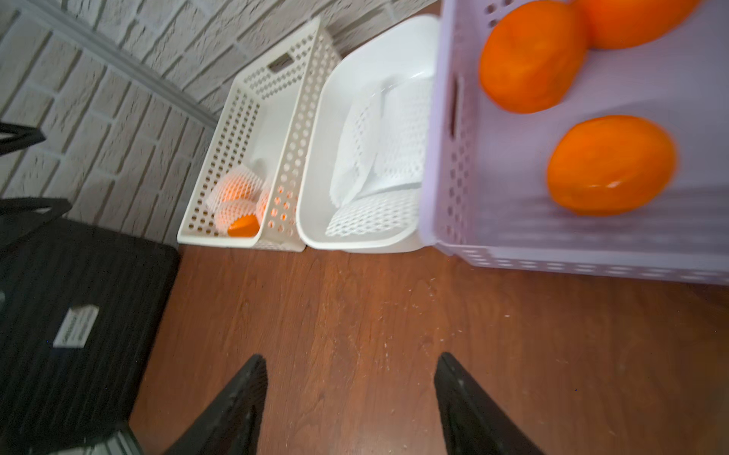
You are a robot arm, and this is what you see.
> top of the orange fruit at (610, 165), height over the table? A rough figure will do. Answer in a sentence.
The top of the orange fruit at (610, 165) is 4 centimetres above the table.
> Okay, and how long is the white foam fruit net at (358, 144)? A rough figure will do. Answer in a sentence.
The object referred to as the white foam fruit net at (358, 144) is roughly 16 centimetres long.
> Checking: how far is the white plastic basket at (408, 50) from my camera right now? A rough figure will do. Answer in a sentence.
Measured from the camera, the white plastic basket at (408, 50) is 30 centimetres away.
